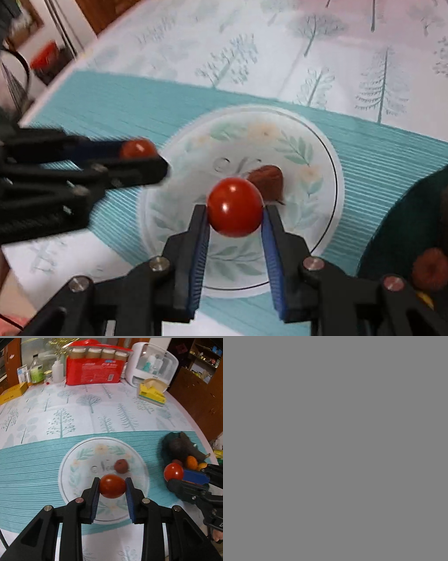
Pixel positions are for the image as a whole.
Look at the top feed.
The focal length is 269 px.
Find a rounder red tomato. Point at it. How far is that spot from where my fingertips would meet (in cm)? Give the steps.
Where the fingertips would meet: pixel (237, 216), depth ≈ 12.9 cm
Rounder red tomato: pixel (235, 207), depth ≈ 11.2 cm
Forward = object depth − fingertip depth = 11.2 − 12.9 = -1.7 cm
Right of the fingertips ≈ -0.1 cm
Down from the fingertips ≈ -0.9 cm
Total distance = √(forward² + right² + down²) = √((-1.7)² + (-0.1)² + (-0.9)²) = 1.9 cm
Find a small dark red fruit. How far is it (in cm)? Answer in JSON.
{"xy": [432, 269], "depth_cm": 13.1}
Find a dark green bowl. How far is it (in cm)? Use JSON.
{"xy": [383, 236], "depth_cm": 16.2}
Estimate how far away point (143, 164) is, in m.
0.149
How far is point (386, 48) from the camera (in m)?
0.311
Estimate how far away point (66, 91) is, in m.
0.474
